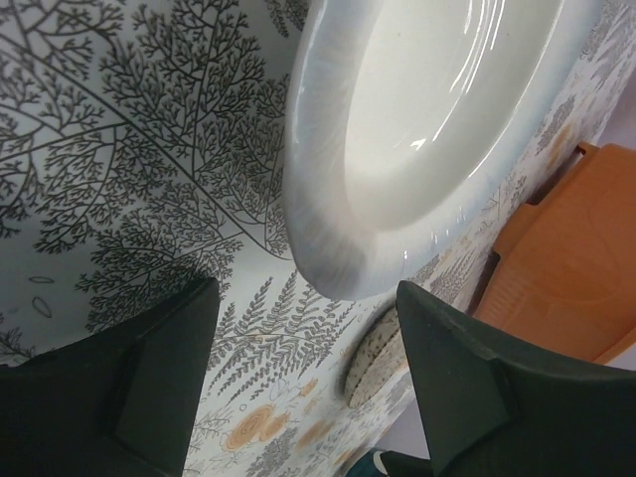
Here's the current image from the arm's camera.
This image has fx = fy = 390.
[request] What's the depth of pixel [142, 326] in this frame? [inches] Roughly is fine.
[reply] 4 inches.
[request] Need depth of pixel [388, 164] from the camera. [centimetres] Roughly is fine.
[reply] 18 centimetres.
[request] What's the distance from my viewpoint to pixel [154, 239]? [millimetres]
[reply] 121 millimetres.
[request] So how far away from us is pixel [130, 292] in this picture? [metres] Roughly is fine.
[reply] 0.13 metres.
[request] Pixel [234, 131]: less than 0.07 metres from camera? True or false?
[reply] False.
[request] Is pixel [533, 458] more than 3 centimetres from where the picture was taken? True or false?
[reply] True.
